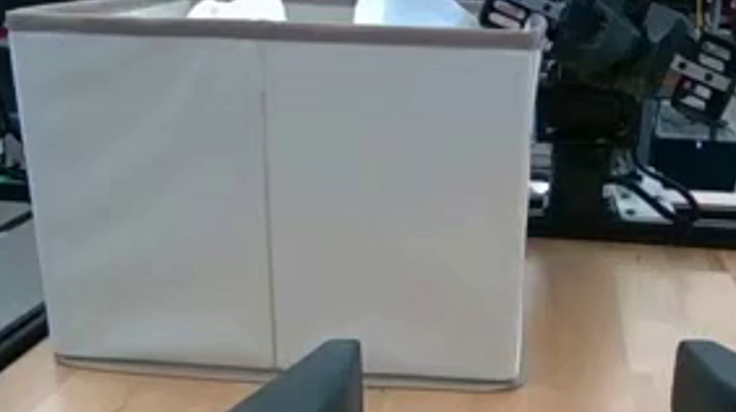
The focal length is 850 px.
Question: What distance separates the surface at (429, 355) from the camera? Tell me briefly.
Answer: About 508 millimeters from the camera.

Question: What distance separates the surface at (317, 58) from the camera? Tell me briefly.
Answer: About 458 millimeters from the camera.

Question: What distance separates the surface at (215, 181) from the camera? Tell me briefly.
Answer: About 491 millimeters from the camera.

Question: What distance separates the surface at (131, 204) from the camera? Tell me briefly.
Answer: About 507 millimeters from the camera.

Question: What distance separates the surface at (340, 176) from the camera? Tell me briefly.
Answer: About 477 millimeters from the camera.

Question: What distance separates the surface at (82, 118) from the camera? Tell me briefly.
Answer: About 494 millimeters from the camera.

Question: The surface at (82, 118) and the surface at (259, 149): distance? Answer in a sentence.
Answer: My estimate is 103 millimeters.

Question: Need depth of the surface at (259, 149) from the camera. Tell me briefly.
Answer: 481 millimeters from the camera.

